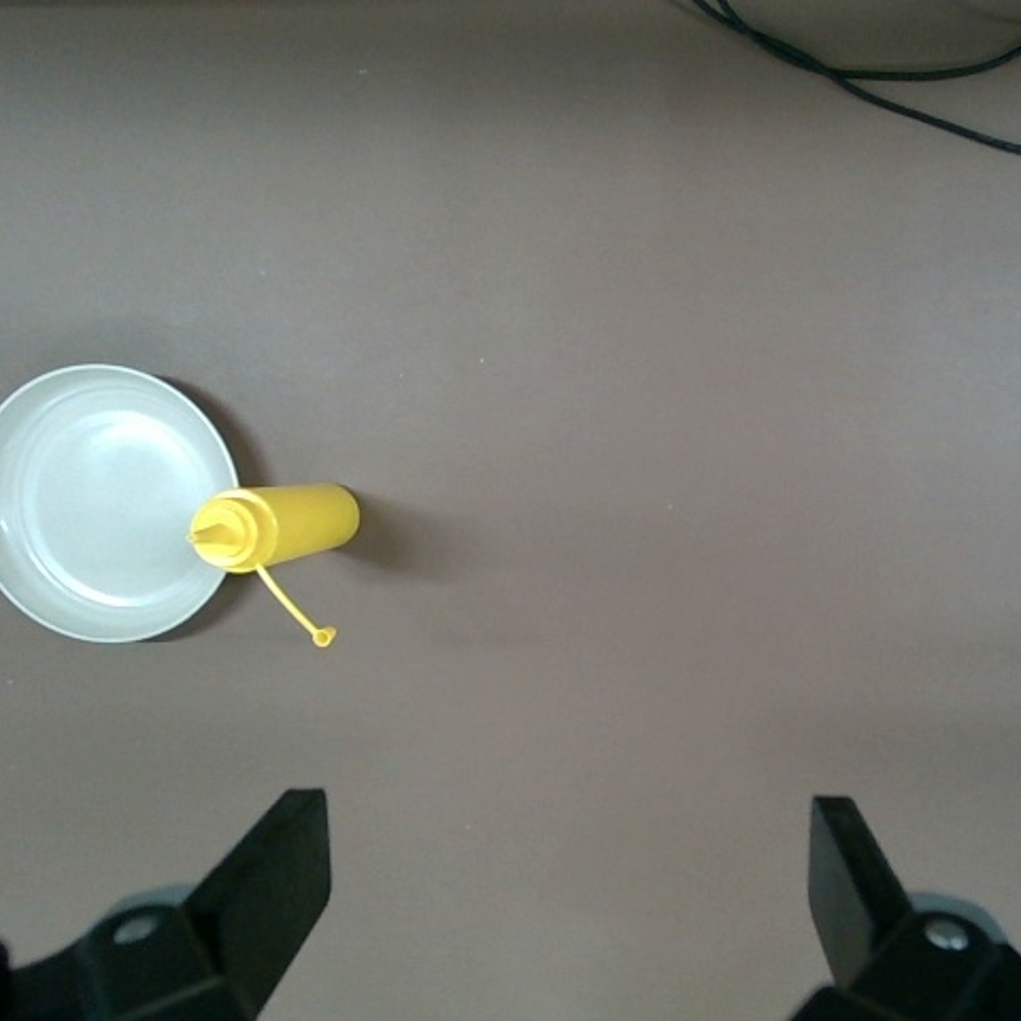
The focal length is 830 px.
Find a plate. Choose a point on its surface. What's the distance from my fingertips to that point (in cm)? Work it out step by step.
Where the fingertips would meet: at (576, 813), depth ≈ 16.4 cm
Plate: at (94, 469), depth ≈ 59.4 cm
Ahead = object depth - fingertip depth = 59.4 - 16.4 = 43.0 cm
Right of the fingertips ≈ -38.0 cm
Down from the fingertips ≈ -9.2 cm
Distance = √(ahead² + right² + down²) = √(43.0² + (-38.0)² + (-9.2)²) = 58.1 cm
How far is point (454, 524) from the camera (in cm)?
59.6
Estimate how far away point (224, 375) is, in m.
0.595
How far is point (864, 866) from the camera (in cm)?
12.1
